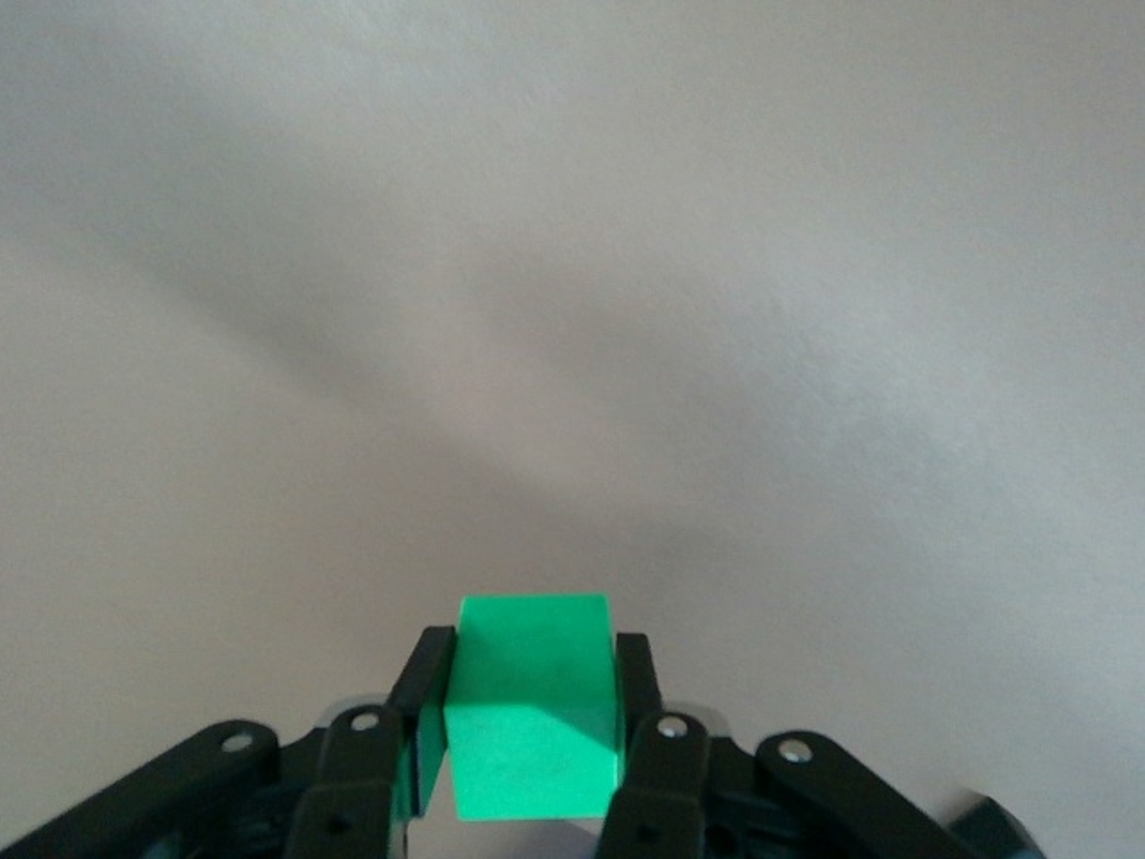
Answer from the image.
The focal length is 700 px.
6 cm: is the green cube at pixel (530, 698) wider than that?
No.
Guess how far the green cube at pixel (530, 698) is from the lens.
Around 13.1 cm.
